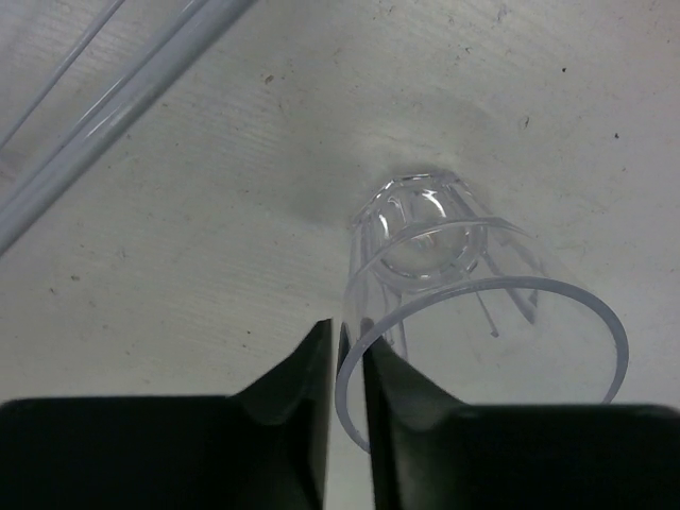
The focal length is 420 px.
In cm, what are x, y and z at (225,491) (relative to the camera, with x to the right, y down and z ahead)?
(-1.1, 2.1, 3.8)

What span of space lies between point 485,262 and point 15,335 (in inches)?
9.46

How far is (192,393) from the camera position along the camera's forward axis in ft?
0.81

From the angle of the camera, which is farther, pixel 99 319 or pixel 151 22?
pixel 99 319

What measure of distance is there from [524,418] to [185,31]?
156 millimetres

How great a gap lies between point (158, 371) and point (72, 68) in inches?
6.23

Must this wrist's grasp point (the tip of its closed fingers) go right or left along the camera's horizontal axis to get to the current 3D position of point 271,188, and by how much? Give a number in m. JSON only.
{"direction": "left", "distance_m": 0.031}

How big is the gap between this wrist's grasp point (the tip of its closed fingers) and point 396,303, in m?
0.05

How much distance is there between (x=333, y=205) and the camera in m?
0.18

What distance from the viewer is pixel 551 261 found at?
20.3 centimetres

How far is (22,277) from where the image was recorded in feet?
0.64

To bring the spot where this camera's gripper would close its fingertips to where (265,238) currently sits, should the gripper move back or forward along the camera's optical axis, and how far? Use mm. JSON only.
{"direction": "forward", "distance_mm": 39}

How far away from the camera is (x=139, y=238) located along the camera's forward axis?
0.18m

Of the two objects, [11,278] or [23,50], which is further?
[11,278]

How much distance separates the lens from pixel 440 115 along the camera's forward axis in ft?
0.53

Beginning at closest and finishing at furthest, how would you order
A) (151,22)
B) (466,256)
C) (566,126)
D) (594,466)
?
(594,466) < (151,22) < (566,126) < (466,256)

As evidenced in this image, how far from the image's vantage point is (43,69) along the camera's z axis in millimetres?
144

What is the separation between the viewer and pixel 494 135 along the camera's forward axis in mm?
165

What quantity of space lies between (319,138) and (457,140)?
0.180ft

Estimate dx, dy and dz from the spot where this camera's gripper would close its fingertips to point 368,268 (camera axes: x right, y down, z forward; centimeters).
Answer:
(1.1, -1.5, 4.9)

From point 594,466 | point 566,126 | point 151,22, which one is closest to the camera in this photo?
point 594,466

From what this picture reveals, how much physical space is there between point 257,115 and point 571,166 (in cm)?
13.0

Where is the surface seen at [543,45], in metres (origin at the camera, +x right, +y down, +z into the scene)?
(0.069, -0.077, 0.147)

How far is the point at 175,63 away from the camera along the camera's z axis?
0.477 ft

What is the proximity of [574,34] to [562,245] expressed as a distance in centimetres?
9.2

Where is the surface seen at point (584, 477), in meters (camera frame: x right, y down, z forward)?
(0.017, 0.016, 0.030)
